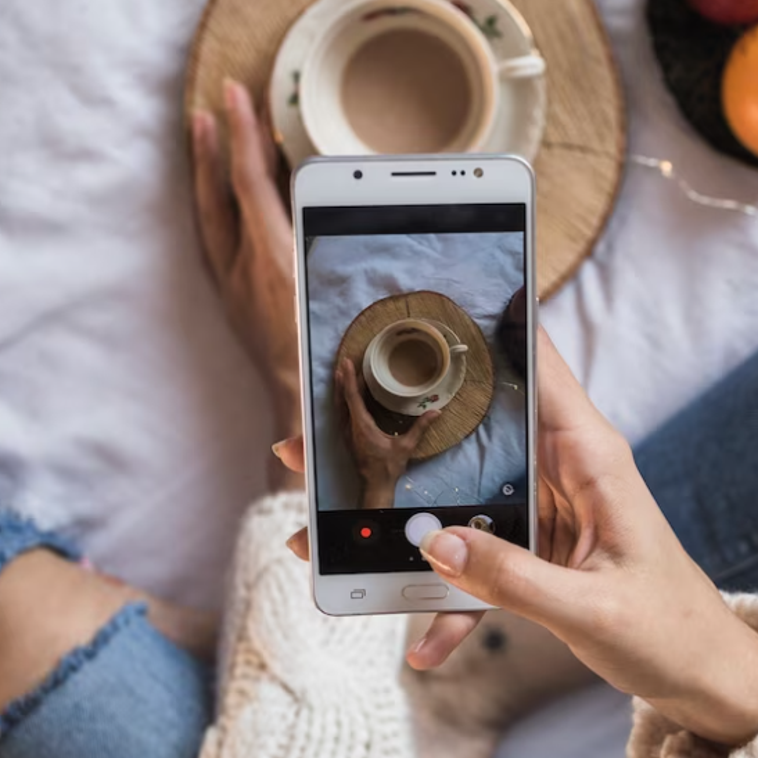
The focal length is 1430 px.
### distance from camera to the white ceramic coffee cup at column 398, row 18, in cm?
67 cm.

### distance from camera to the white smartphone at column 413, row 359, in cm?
51 cm.

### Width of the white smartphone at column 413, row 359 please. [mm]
84 mm.

